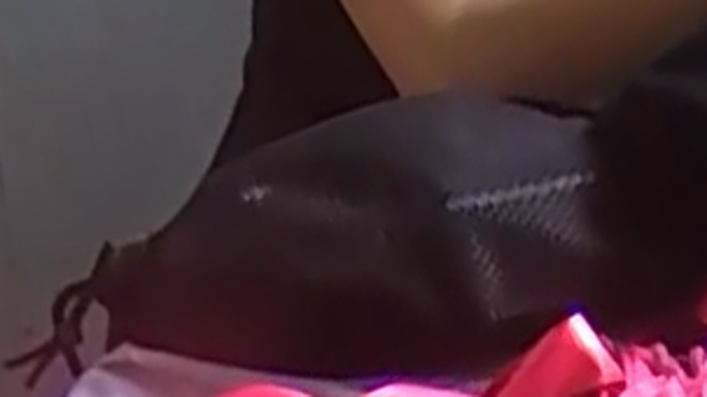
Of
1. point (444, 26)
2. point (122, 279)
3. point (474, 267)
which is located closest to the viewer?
point (474, 267)

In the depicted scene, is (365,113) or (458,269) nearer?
(458,269)

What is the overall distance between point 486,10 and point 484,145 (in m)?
0.166

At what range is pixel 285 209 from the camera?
1.883 ft

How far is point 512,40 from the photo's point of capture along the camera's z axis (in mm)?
805

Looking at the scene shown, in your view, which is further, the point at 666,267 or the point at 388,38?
the point at 388,38

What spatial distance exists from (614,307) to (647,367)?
13.8 cm

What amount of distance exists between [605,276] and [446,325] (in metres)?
0.073

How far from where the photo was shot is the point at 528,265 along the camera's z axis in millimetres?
553

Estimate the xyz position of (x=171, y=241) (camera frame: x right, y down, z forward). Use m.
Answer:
(-0.075, 0.018, 0.617)

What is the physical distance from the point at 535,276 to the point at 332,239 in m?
0.078

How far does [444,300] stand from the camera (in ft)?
1.791

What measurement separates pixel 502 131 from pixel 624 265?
107mm

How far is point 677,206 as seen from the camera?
576 mm

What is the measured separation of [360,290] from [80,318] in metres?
0.126

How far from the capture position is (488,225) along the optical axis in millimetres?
555

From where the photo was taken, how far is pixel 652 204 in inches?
22.78

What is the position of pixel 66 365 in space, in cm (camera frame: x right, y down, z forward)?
(-11.6, 6.8, 60.9)

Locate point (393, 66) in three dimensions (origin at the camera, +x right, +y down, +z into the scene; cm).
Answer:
(2.3, -7.5, 85.3)

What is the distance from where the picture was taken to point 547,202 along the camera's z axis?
0.569m

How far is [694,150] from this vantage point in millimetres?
575

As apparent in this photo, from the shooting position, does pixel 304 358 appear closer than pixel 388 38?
Yes

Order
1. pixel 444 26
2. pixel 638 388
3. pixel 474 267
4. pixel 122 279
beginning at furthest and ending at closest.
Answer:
1. pixel 444 26
2. pixel 122 279
3. pixel 474 267
4. pixel 638 388
